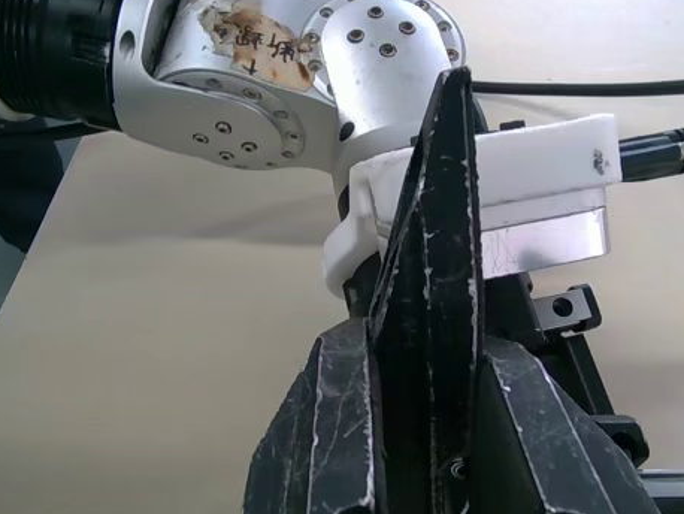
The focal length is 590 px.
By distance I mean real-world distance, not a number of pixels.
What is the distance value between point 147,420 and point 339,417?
156mm

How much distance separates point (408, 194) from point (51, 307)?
0.197 meters

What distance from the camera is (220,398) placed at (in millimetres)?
205

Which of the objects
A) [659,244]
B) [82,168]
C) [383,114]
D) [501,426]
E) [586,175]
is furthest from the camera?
[82,168]

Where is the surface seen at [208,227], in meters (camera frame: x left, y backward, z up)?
(0.056, -0.254, 0.012)

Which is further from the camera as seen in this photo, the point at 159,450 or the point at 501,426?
the point at 159,450

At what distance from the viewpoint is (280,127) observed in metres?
0.200

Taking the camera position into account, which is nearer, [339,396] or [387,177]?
[339,396]

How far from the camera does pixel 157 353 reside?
21.9cm

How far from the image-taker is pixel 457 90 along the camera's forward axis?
83mm

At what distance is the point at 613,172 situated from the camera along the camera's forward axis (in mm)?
110

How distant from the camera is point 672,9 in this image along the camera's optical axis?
1.046ft

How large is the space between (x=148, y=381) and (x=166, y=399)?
0.035ft

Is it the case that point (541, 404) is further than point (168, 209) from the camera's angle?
No

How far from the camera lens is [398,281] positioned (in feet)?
0.269

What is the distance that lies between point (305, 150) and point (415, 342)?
0.450 ft

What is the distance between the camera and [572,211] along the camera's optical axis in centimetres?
11.2

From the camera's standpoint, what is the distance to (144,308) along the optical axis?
0.232 m

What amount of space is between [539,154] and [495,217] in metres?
0.014

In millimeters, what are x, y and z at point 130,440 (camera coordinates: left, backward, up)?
(70, -199, -61)

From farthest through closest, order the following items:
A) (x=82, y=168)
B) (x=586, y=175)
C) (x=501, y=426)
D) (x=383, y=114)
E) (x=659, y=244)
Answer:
1. (x=82, y=168)
2. (x=659, y=244)
3. (x=383, y=114)
4. (x=586, y=175)
5. (x=501, y=426)

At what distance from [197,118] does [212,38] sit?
0.086 feet

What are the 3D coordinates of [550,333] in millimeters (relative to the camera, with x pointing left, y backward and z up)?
(-61, -166, -22)
